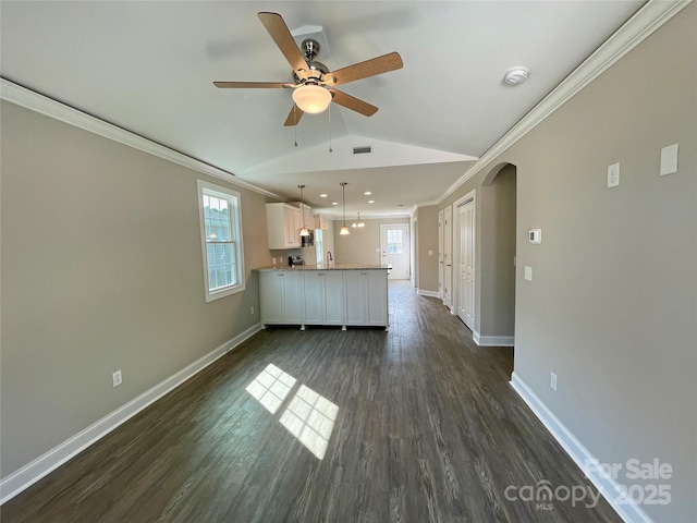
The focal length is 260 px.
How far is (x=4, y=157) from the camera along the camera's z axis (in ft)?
5.19

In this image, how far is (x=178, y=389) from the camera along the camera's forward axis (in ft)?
9.04

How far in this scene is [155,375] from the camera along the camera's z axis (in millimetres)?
2600

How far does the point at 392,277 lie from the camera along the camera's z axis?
9.95 meters

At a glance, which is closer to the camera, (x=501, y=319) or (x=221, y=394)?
(x=221, y=394)

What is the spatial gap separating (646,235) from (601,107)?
0.82 metres

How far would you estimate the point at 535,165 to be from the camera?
7.32 feet

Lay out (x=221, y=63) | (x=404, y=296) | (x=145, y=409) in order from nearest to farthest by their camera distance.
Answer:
(x=221, y=63)
(x=145, y=409)
(x=404, y=296)

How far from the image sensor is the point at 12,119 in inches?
63.9

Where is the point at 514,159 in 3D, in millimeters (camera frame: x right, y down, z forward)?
(1634, -1002, 2572)

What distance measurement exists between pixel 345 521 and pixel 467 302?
3662 millimetres

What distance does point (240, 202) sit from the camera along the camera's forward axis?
407cm

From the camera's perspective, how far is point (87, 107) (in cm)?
193

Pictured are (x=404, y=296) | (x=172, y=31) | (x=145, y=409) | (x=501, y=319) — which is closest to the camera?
(x=172, y=31)

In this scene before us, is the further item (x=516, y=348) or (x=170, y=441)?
(x=516, y=348)

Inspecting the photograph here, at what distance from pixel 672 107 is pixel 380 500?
7.96 feet

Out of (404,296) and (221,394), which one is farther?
(404,296)

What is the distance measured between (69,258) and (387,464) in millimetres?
2688

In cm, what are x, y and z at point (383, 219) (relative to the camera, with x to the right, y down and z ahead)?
(131, -155, 967)

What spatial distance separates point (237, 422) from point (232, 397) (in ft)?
1.40

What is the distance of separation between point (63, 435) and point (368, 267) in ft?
11.9

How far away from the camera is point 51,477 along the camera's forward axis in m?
1.73

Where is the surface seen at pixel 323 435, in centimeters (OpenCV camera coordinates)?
(-19, 136, 204)
